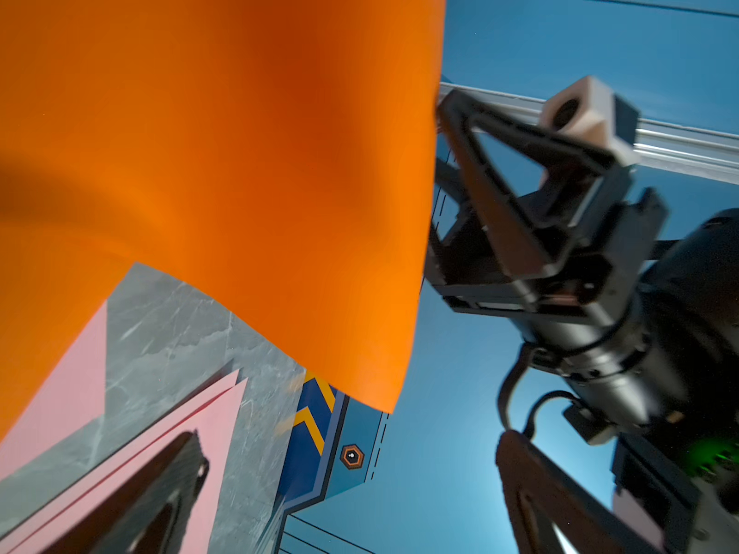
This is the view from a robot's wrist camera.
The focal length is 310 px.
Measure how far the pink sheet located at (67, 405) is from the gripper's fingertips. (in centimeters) 11.5 centimetres
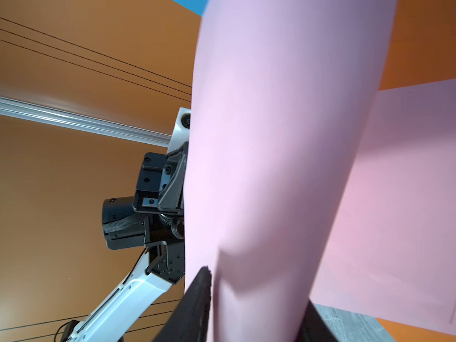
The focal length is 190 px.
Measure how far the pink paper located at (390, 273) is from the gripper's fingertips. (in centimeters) 20.6 centimetres
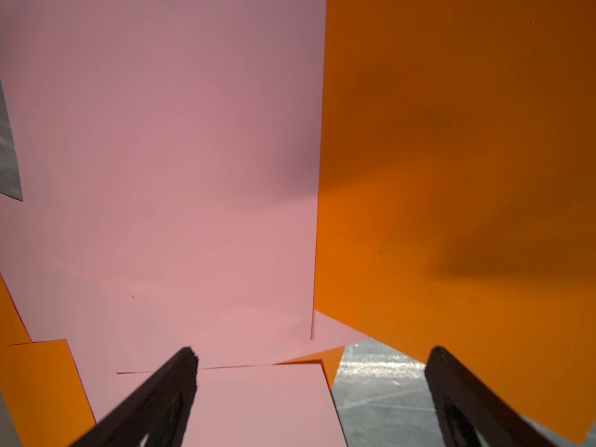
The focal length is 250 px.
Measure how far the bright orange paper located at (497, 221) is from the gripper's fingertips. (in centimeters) 9.7 centimetres
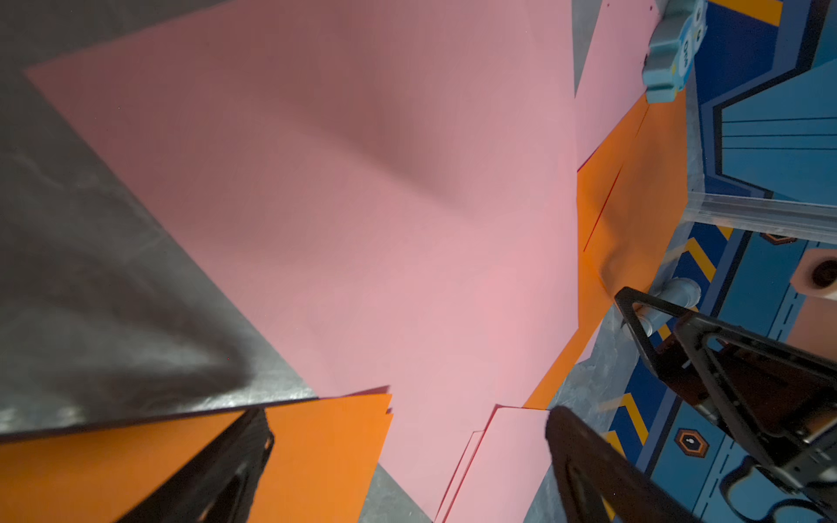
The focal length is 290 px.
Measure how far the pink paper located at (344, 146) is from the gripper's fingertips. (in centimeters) 8.9 centimetres
